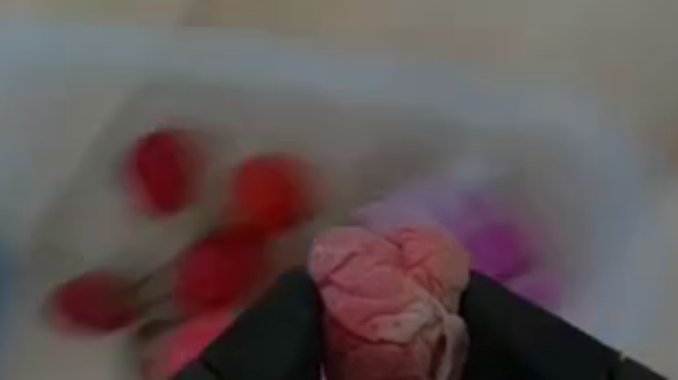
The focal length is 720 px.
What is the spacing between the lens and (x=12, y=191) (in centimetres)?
22.3

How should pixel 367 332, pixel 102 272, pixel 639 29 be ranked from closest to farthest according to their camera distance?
pixel 367 332, pixel 639 29, pixel 102 272

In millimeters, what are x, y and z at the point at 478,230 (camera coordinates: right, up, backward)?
(39, -12, -205)

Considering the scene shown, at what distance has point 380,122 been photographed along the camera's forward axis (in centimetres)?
20.5

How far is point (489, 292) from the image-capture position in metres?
0.09

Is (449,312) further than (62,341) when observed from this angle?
No

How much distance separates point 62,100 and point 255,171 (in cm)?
6.5

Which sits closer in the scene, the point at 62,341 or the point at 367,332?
the point at 367,332

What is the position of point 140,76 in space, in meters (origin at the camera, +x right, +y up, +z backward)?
(-0.060, 0.034, -0.213)

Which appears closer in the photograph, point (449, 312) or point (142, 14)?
point (449, 312)

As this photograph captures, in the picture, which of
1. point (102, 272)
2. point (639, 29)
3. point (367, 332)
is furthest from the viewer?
point (102, 272)

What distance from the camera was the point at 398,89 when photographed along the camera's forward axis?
203 millimetres

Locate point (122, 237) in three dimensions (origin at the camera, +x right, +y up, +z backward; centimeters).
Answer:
(-6.7, -1.5, -22.0)

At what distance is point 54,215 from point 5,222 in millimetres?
17

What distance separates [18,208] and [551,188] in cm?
16.2

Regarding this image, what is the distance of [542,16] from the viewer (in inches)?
7.71

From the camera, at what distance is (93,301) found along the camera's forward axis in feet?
0.72

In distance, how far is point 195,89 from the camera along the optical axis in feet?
0.69

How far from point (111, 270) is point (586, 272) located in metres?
0.14

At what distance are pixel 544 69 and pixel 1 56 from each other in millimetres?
163

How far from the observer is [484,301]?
0.09 metres

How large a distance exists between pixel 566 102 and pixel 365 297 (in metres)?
0.13

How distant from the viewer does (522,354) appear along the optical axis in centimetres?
7.6
